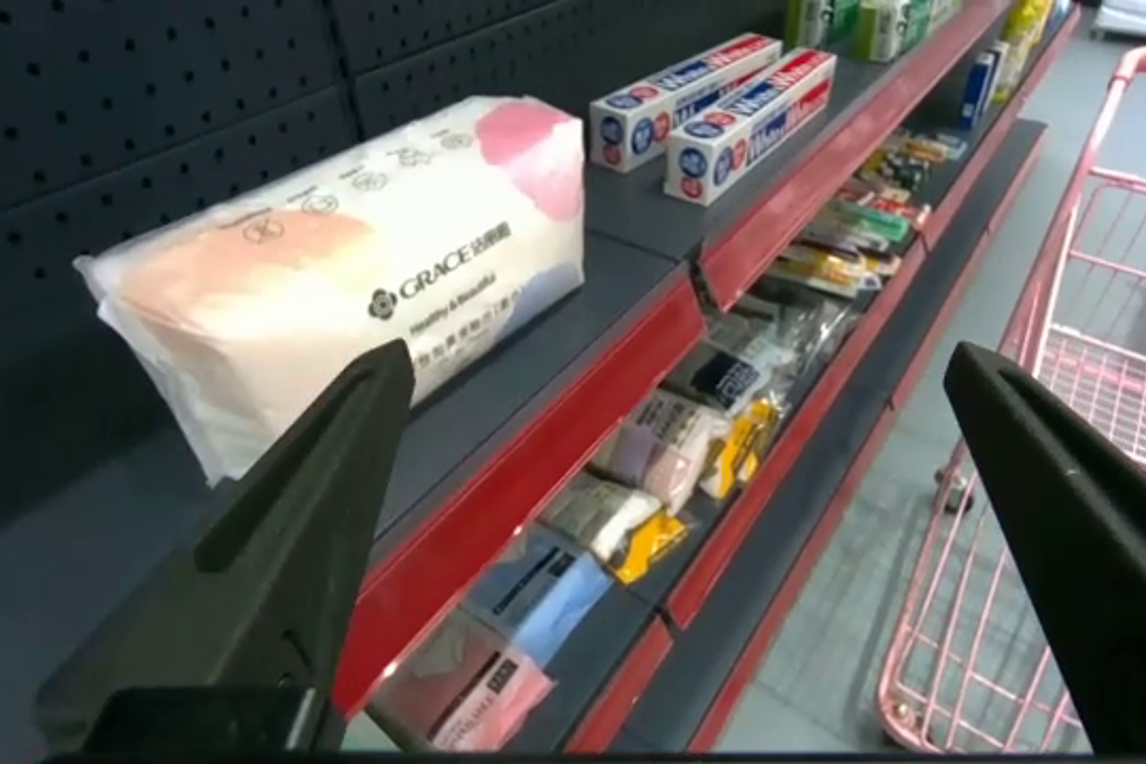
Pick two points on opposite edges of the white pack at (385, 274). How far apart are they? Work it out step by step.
Actual size ~ 20.0 cm
Edge pixels: (150, 371), (582, 194)
Size in the image = sqrt((582 - 150)**2 + (371 - 194)**2) = 467 px
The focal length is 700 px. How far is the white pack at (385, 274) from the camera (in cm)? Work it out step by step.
Distance = focal length * actual size / size in the image = 700 * 20.0 / 467 = 30.0 cm
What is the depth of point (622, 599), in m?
0.730
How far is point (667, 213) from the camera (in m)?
0.471
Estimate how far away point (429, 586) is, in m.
0.298
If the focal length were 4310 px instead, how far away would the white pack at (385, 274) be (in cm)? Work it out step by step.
Distance = focal length * actual size / size in the image = 4310 * 20.0 / 467 = 184.6 cm
